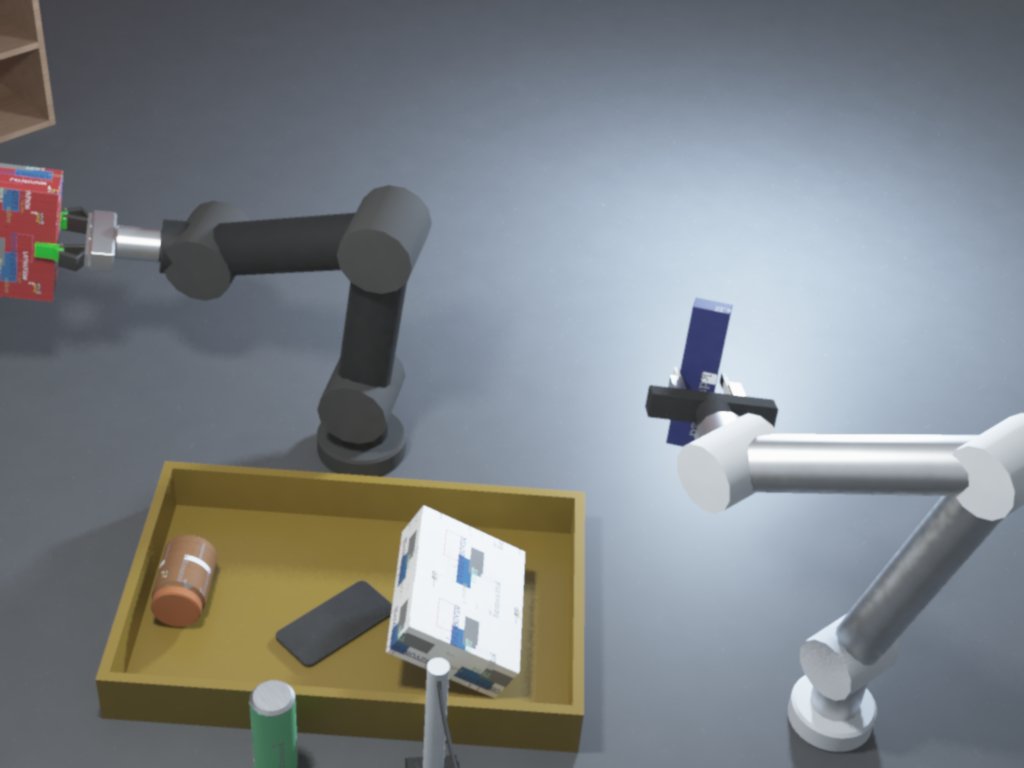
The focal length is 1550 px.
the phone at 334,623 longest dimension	0.15 m
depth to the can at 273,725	1.82 m
